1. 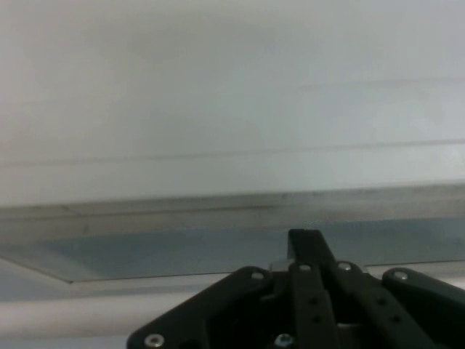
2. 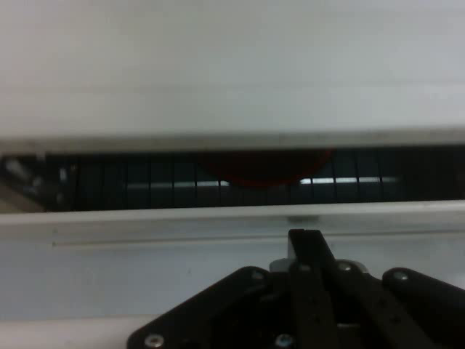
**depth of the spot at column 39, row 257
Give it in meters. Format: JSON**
{"value_m": 0.460}

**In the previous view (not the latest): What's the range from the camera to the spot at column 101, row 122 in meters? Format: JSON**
{"value_m": 0.221}

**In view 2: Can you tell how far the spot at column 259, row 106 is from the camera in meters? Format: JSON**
{"value_m": 0.184}

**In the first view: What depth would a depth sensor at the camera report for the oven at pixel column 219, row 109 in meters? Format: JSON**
{"value_m": 0.222}

